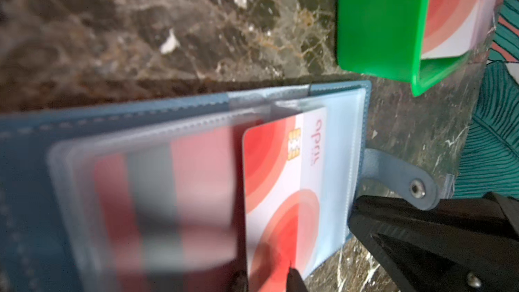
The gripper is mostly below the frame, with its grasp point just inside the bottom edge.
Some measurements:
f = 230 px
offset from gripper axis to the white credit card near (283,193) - right 8 mm; up 28 mm
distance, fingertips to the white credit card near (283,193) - 34 mm
